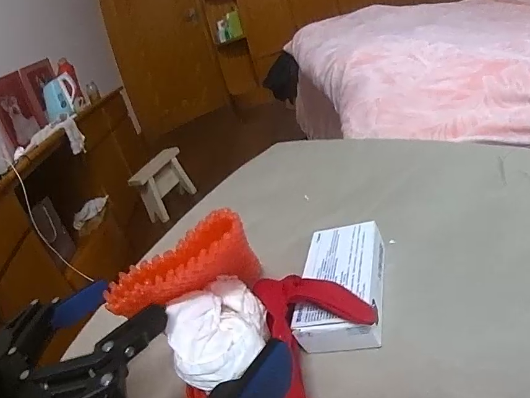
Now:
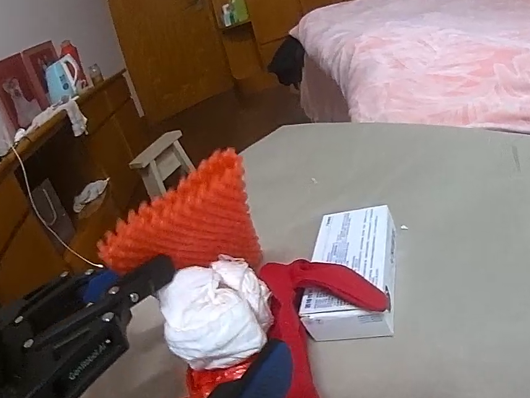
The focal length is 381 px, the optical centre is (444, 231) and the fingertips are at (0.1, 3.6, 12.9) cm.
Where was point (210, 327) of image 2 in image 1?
[225, 358]
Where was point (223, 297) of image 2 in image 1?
[229, 322]
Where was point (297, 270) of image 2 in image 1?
[290, 286]
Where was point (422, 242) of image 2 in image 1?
[412, 257]
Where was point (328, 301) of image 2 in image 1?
[318, 315]
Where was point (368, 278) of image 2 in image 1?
[356, 293]
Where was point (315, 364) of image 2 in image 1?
[307, 375]
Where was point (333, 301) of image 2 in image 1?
[322, 314]
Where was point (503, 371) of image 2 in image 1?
[492, 379]
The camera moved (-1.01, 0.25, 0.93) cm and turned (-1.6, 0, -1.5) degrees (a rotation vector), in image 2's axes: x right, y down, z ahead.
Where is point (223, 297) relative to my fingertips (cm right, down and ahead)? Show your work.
In image 1: (229, 322)
Lens distortion: too large to triangulate
Depth by eye ≈ 18.9 cm
Right of the camera ≈ -12.7 cm
Down from the camera ≈ 3.8 cm
Offset = (right, down, depth) − fingertips = (-12.7, 3.8, 18.9) − (0.1, 3.6, 12.9) = (-12.8, 0.2, 6.0) cm
Between the fingers? no
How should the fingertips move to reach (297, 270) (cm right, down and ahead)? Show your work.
In image 1: (290, 286)
Lens distortion: too large to triangulate
Depth by eye ≈ 22.8 cm
Right of the camera ≈ -9.3 cm
Down from the camera ≈ 2.5 cm
Offset = (right, down, depth) − fingertips = (-9.3, 2.5, 22.8) − (0.1, 3.6, 12.9) = (-9.4, -1.1, 9.9) cm
Between the fingers? no
